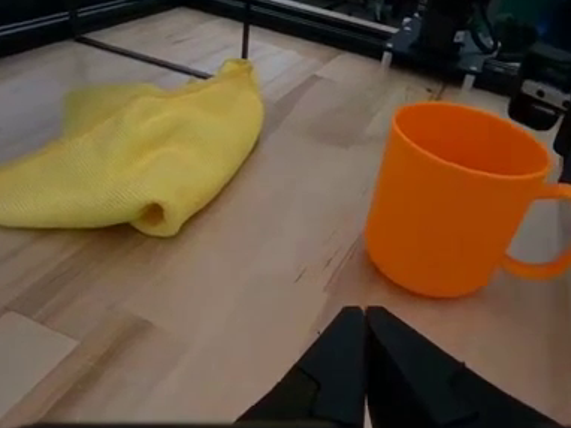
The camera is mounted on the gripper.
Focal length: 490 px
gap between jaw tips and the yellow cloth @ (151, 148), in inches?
10.0 in
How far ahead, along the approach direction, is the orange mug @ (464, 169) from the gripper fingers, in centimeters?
13.3 cm
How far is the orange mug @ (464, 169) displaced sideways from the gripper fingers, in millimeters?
56 mm right
